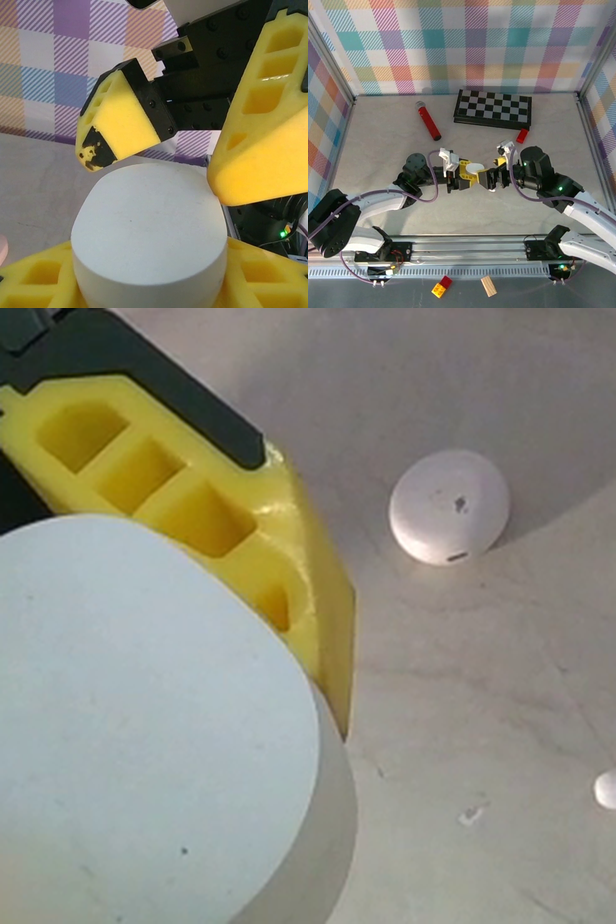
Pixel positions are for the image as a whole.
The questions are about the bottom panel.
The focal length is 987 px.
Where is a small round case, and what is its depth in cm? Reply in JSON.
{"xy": [447, 506], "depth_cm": 38.7}
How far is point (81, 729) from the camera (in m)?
0.10
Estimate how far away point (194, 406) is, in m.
0.14
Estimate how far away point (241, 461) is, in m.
0.13
